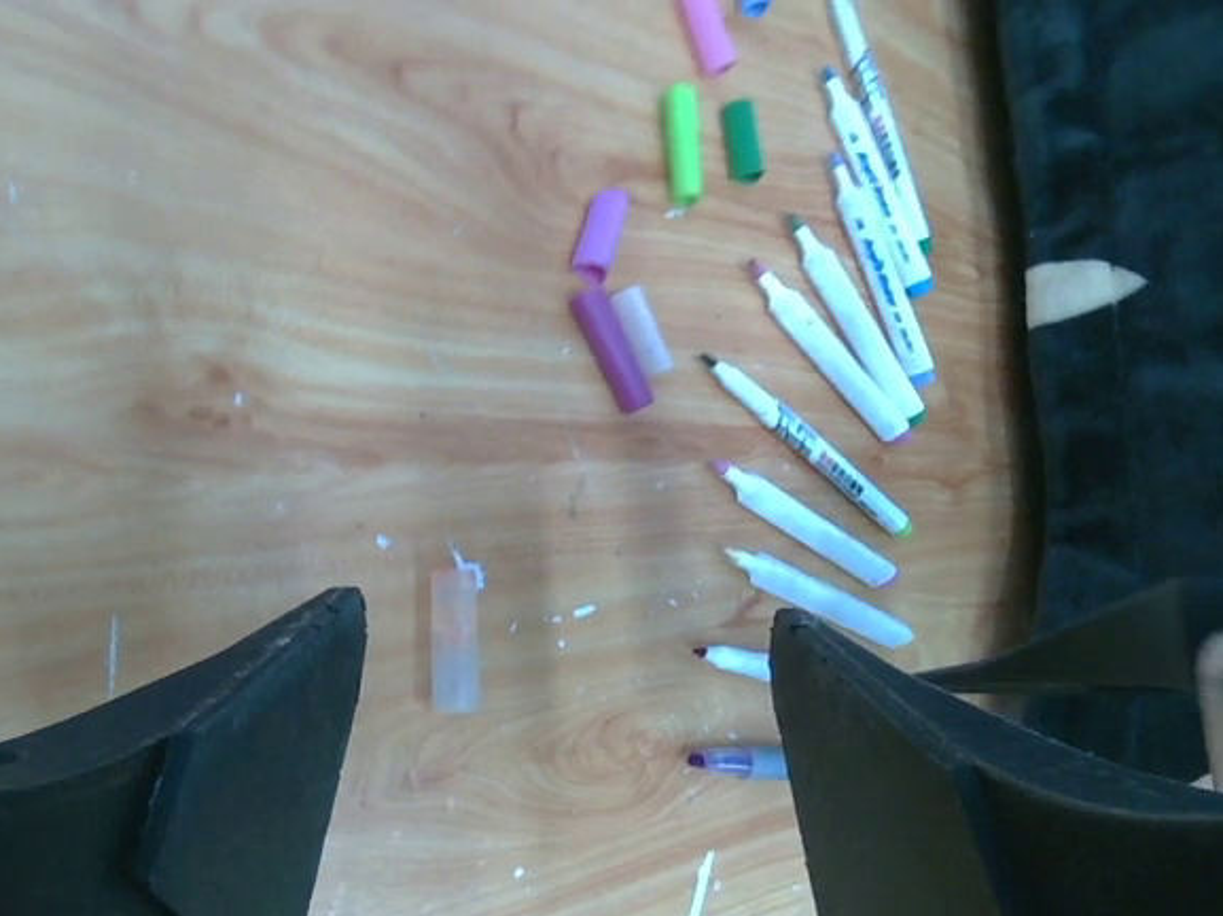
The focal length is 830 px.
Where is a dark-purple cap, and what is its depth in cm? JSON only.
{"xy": [611, 348], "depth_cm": 26.8}
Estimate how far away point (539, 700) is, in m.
0.248
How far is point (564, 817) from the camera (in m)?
0.248
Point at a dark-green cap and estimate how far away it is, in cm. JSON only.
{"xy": [742, 141], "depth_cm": 32.1}
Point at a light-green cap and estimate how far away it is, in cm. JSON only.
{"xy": [681, 141], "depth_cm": 29.9}
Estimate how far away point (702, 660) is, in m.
0.289
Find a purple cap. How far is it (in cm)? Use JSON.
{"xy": [603, 227], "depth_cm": 27.1}
